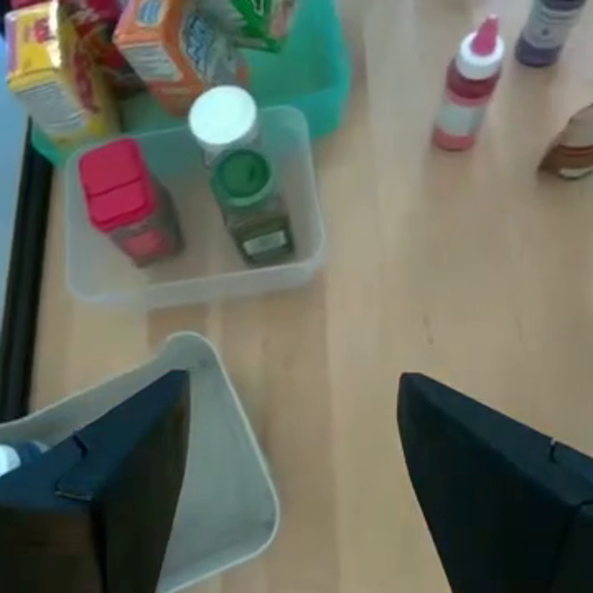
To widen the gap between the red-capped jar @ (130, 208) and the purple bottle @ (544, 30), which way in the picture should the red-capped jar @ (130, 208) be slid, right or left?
left
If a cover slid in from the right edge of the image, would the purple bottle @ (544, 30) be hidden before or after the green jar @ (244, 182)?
before
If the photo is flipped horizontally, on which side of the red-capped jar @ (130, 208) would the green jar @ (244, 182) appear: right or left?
left
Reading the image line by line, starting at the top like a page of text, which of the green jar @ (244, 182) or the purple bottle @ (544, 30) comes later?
the green jar
